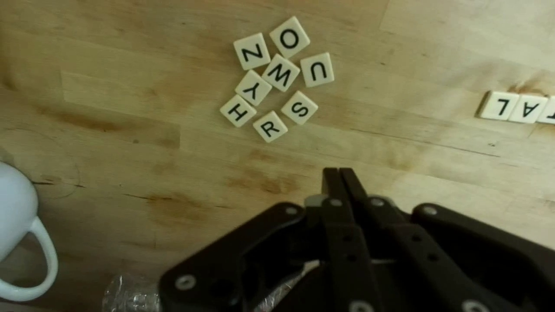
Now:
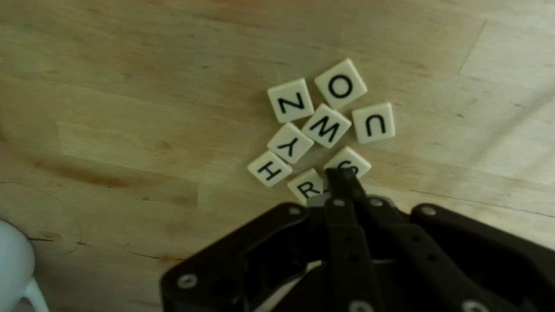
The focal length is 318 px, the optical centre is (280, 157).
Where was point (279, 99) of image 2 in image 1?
[242, 50]
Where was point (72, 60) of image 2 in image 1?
[75, 18]
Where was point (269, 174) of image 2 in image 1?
[238, 115]
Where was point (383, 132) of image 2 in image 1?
[325, 77]
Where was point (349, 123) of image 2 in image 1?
[298, 70]
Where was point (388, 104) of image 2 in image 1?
[327, 53]
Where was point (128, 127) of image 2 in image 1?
[121, 76]
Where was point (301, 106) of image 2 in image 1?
[260, 56]
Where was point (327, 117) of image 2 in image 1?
[280, 64]
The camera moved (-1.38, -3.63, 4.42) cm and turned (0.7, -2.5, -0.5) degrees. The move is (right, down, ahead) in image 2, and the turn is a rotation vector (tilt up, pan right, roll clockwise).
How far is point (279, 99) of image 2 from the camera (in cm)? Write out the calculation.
Match in image 1: (242, 50)
Lens distortion: small
With the camera's turn undone = (242, 50) rotated by (-0.7, 2.5, 0.5) degrees = (257, 54)
Disparity in y = 54 - 99 = -45 px
Pixels from centre = 54 - 157 = -103 px
Depth = (focal length · move down - pixels from centre · move ahead) / disparity = (318 · (-3.63) - (-103) · 4.42) / (-45) = (-1154.34 - (-455.26)) / (-45) = -699.08 / (-45) = 15.5 cm
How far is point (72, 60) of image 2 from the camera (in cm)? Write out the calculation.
Match in image 1: (75, 18)
Lens distortion: small
With the camera's turn undone = (75, 18) rotated by (-0.7, 2.5, 0.5) degrees = (96, 25)
Disparity in y = 25 - 60 = -35 px
Pixels from centre = 25 - 157 = -132 px
Depth = (focal length · move down - pixels from centre · move ahead) / disparity = (318 · (-3.63) - (-132) · 4.42) / (-35) = (-1154.34 - (-583.44)) / (-35) = -570.9 / (-35) = 16.3 cm
